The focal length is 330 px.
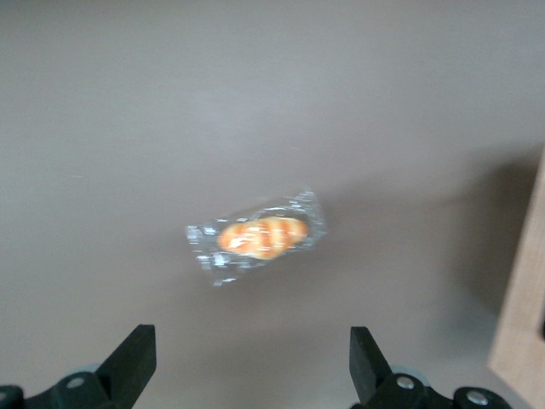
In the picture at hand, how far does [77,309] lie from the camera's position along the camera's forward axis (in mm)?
528

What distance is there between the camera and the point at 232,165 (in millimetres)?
502

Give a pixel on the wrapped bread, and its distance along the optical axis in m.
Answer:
(258, 238), 0.498 m

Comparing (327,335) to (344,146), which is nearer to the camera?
(344,146)

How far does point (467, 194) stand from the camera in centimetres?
53.3

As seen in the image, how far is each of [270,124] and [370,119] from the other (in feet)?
0.499

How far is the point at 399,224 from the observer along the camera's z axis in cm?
53.5

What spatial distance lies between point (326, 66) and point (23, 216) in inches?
20.05

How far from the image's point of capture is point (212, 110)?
0.486 meters

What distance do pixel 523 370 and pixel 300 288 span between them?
297mm

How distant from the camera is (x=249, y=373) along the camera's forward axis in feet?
1.849

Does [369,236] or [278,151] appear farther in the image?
[369,236]

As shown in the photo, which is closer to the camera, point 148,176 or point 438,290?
point 148,176

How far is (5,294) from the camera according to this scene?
20.40 inches

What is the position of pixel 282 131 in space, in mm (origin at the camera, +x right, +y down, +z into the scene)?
(11, -116, 497)

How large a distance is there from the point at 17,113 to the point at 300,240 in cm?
45.2

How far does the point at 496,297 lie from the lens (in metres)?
0.570

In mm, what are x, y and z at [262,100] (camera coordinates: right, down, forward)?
(-18, -161, 488)
